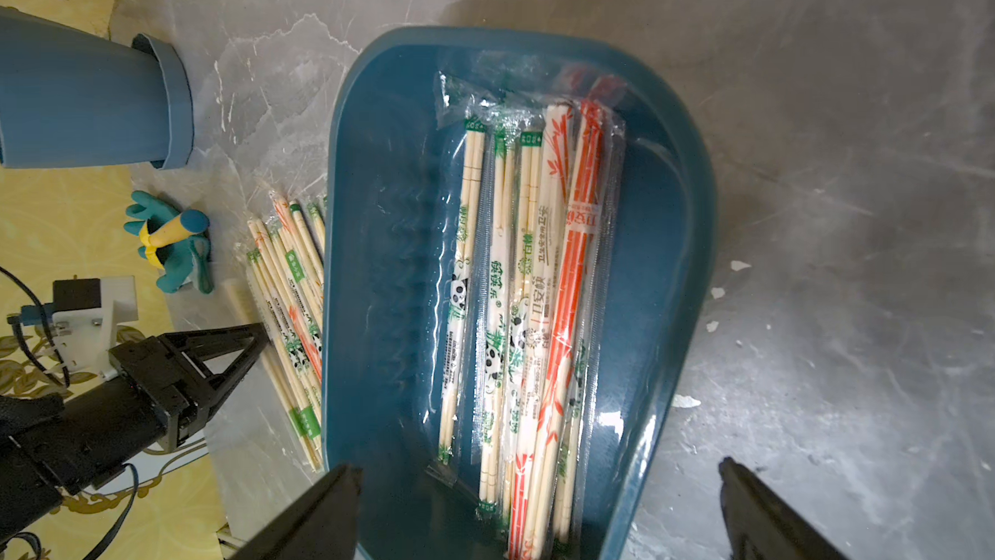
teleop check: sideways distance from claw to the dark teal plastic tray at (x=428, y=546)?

It's 5.3 cm to the left.

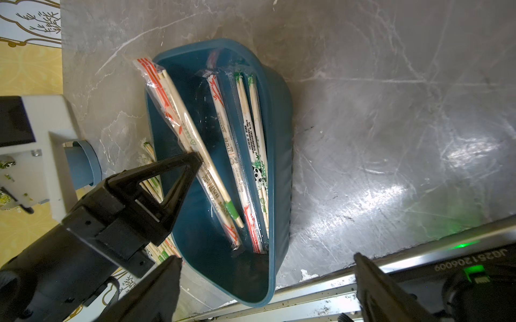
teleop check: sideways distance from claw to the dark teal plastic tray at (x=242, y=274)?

It's 2.4 cm to the left.

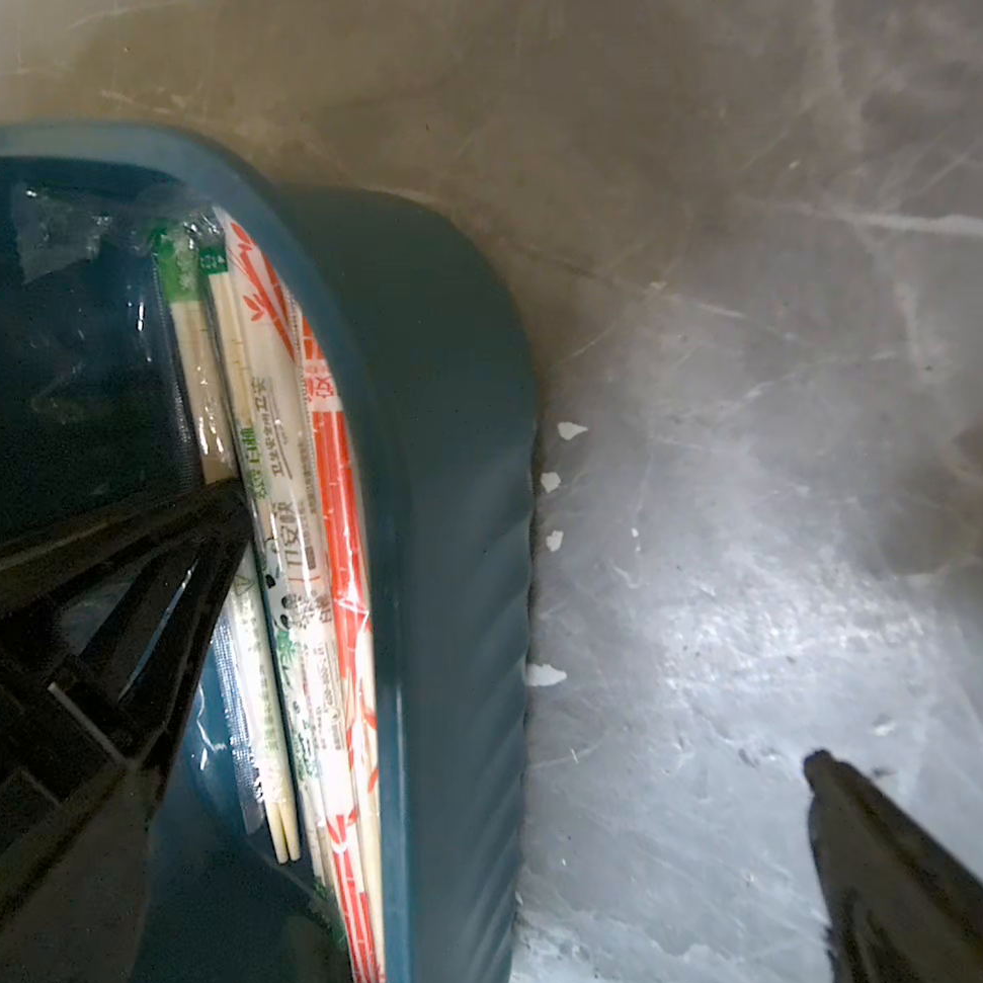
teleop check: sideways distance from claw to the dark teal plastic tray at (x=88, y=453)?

It's 11.1 cm to the left.

